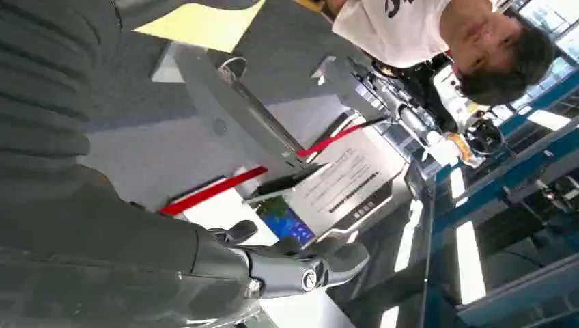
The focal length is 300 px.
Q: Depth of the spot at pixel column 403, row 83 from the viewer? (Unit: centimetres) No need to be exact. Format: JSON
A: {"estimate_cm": 203}
